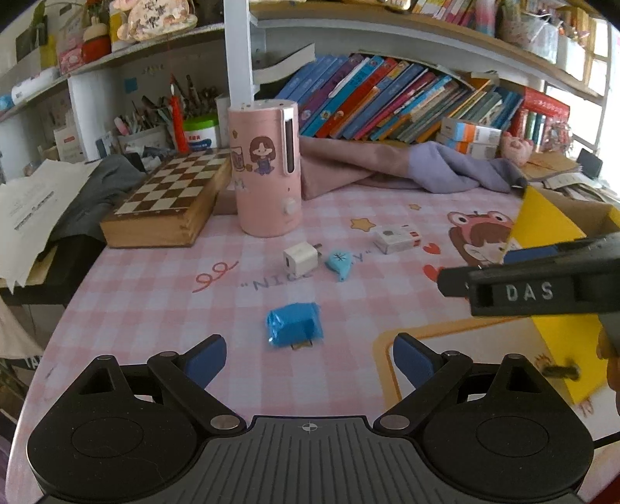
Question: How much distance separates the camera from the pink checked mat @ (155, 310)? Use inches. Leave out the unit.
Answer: 11

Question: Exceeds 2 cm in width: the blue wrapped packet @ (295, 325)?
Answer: Yes.

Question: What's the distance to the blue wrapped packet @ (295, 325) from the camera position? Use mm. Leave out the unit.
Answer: 241

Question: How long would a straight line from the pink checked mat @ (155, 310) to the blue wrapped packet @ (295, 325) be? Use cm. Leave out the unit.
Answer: 16

